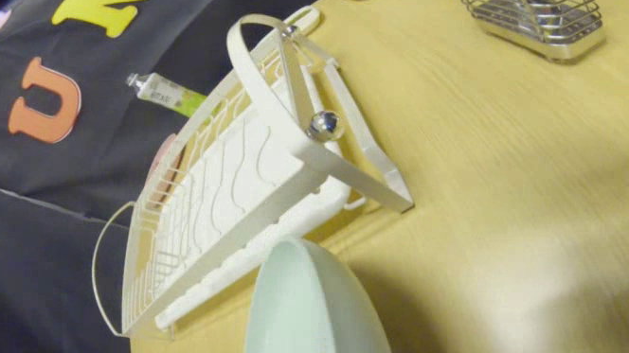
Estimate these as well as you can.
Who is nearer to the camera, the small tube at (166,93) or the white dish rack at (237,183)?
white dish rack
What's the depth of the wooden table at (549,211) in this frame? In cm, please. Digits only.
11.7
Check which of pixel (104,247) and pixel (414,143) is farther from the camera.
pixel (104,247)
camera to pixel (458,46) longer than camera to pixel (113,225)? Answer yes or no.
No
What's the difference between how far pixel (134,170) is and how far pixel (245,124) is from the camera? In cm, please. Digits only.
54.5
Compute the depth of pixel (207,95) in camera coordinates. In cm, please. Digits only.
83.9
